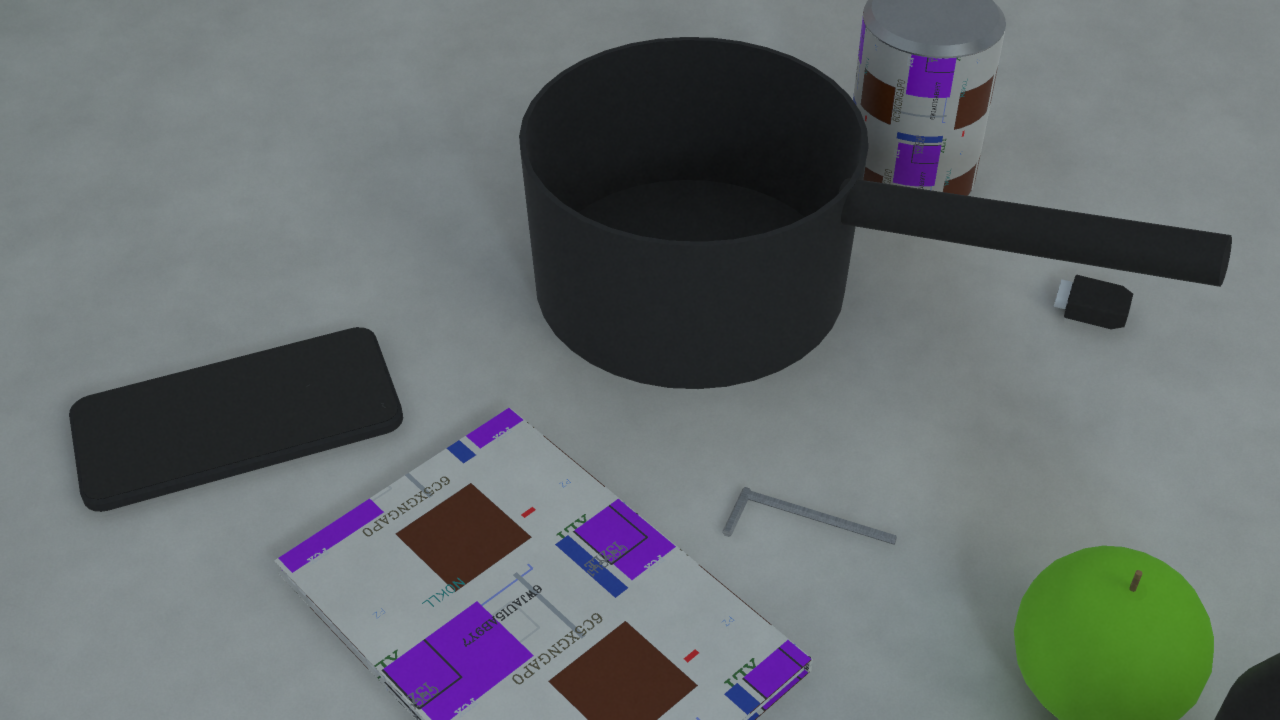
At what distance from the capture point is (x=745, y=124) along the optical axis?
792 millimetres

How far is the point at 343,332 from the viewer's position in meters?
0.733

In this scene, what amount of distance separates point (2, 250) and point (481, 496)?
0.333 meters

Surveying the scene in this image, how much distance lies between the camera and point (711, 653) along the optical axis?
59.4 centimetres

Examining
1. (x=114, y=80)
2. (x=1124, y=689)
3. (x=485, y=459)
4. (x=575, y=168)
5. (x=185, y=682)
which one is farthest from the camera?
(x=114, y=80)

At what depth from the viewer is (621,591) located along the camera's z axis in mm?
617

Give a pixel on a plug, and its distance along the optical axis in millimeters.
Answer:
[1094, 302], 738 millimeters

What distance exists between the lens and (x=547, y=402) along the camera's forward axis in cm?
70.9

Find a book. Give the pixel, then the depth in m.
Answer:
(533,596), 0.615 m

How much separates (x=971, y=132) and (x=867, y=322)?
0.122 metres

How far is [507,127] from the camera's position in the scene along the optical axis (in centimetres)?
87.0

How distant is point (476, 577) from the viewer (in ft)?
2.042

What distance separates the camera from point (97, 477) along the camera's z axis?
0.666 metres

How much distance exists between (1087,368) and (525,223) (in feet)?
1.017

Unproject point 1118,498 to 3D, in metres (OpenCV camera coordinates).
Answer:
(0.220, 0.064, 0.664)

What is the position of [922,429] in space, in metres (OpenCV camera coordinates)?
(0.136, 0.033, 0.695)

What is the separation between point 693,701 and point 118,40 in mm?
616

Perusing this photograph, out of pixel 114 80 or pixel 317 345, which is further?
pixel 114 80
